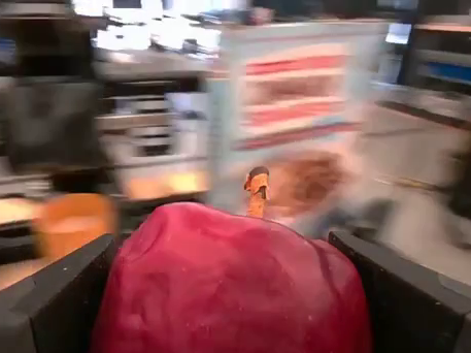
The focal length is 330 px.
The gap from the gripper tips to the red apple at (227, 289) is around 42 mm.
